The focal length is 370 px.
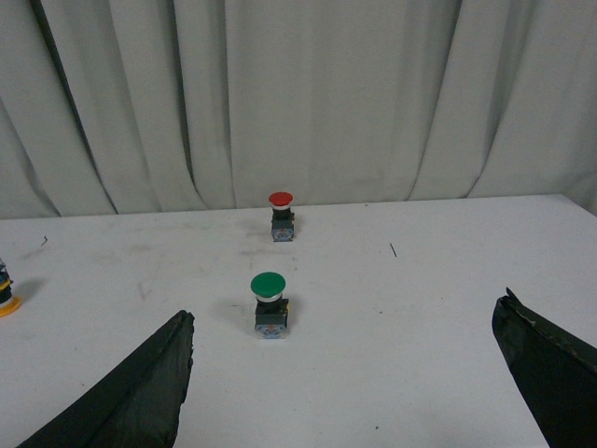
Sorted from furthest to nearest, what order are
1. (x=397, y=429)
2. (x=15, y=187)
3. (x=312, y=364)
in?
(x=15, y=187), (x=312, y=364), (x=397, y=429)

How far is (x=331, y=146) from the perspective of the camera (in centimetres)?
63.4

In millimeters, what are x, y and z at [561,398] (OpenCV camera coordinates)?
(57, 37, 79)

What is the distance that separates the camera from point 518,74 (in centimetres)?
57.3

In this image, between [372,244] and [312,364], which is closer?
[312,364]

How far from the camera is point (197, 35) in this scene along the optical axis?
0.526m

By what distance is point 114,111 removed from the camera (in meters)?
0.585

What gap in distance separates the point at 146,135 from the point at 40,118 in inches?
6.56

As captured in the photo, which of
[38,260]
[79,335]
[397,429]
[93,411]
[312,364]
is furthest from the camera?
[38,260]

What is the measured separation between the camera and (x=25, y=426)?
0.351 m

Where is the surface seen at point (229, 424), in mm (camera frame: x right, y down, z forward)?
(-66, 184, 347)

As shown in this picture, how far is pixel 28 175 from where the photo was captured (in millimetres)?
650

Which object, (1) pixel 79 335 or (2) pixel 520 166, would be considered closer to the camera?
(1) pixel 79 335

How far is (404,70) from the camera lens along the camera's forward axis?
570 millimetres

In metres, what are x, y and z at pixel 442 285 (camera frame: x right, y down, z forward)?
(0.197, 0.077, 0.507)

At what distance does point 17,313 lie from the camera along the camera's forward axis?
482mm

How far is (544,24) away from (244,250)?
0.558m

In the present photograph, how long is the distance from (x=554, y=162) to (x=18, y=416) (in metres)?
0.862

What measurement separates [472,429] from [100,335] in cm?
41.6

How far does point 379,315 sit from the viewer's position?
46.2 cm

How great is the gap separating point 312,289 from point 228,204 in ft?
0.912

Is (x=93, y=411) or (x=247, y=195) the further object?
(x=247, y=195)

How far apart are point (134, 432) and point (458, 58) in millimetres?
628
